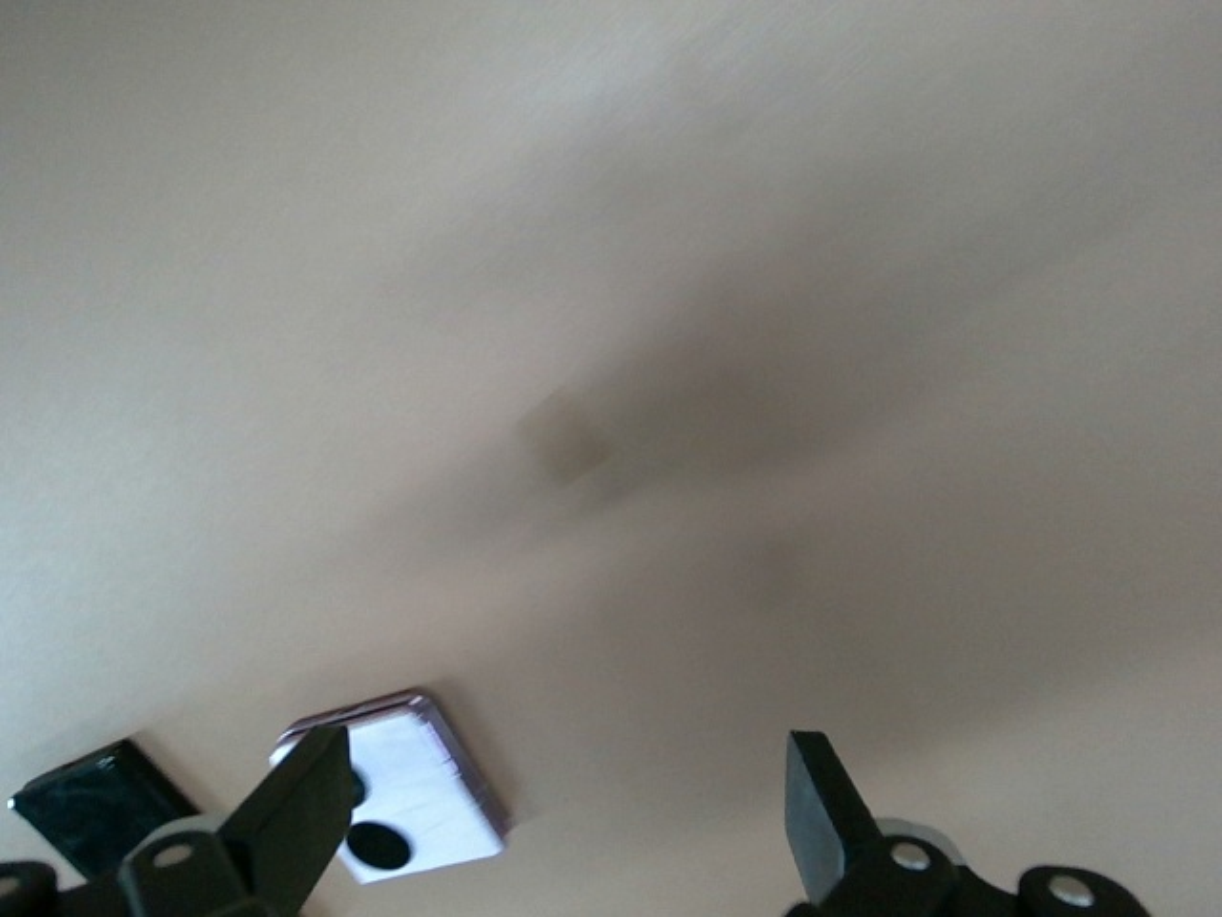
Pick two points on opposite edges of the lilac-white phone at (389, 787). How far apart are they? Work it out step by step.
True size ≈ 8.6 cm
Edges: (340, 709), (440, 868)
Size in pixels = sqrt((440 - 340)^2 + (868 - 709)^2) = 188 px
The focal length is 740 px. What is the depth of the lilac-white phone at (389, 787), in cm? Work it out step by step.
Depth = focal length * true size / size in pixels = 740 * 8.6 / 188 = 33.9 cm
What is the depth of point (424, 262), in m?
0.238
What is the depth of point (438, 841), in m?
0.323
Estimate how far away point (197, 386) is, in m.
0.262
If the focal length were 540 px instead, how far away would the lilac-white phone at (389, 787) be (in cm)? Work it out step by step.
Depth = focal length * true size / size in pixels = 540 * 8.6 / 188 = 24.7 cm
